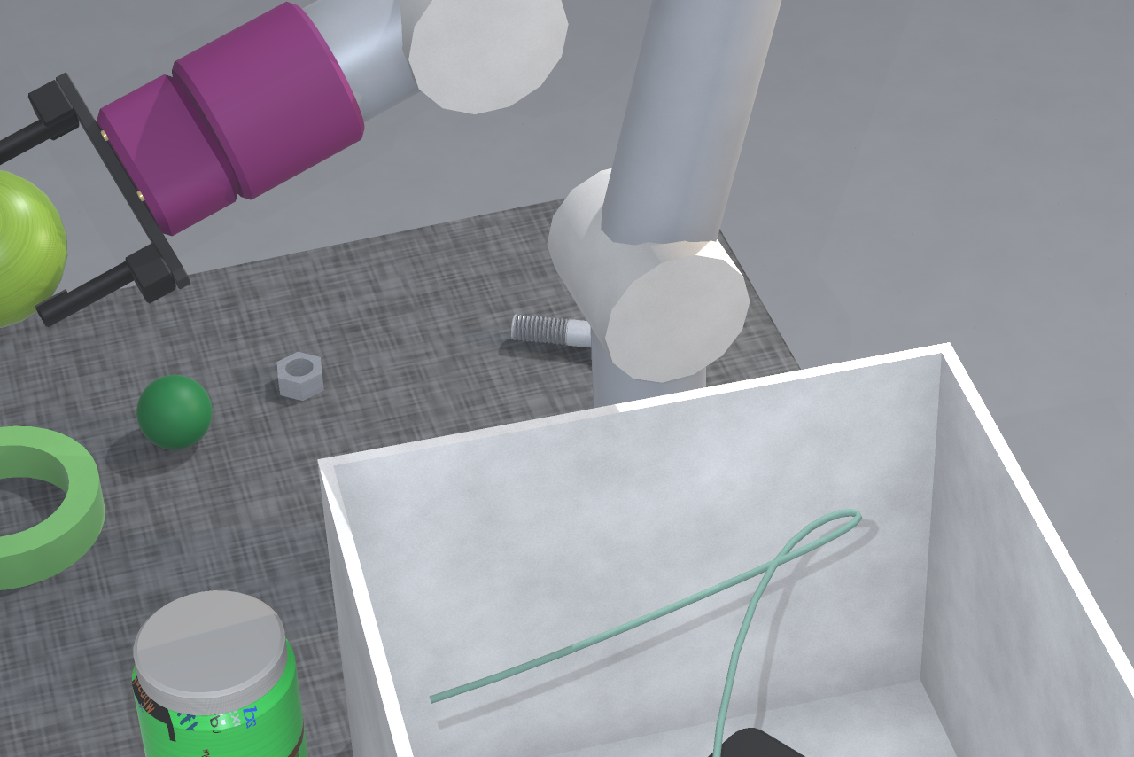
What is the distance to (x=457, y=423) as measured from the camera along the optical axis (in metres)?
1.623

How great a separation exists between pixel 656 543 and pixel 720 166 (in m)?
0.184

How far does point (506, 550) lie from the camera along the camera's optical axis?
1.323m

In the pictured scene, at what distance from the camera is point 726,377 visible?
5.402 feet

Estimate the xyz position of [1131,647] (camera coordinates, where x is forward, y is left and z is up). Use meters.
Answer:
(2.363, -0.474, -0.225)

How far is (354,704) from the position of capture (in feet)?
4.314

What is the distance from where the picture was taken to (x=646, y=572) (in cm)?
135.4

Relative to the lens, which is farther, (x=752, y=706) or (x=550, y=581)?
(x=752, y=706)

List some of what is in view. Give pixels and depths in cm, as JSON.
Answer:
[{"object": "nut", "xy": [300, 376], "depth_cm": 163.9}]

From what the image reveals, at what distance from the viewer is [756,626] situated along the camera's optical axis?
4.579ft

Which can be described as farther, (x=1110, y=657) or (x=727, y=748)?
(x=727, y=748)

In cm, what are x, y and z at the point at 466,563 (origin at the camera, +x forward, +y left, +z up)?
(132.2, 4.7, -8.7)

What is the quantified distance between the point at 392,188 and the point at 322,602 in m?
1.427

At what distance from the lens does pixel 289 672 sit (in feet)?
4.303

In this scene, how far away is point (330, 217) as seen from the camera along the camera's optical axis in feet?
9.410

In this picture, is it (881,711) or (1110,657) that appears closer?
(1110,657)

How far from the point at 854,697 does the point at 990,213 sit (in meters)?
1.460

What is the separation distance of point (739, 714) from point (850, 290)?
135.2cm
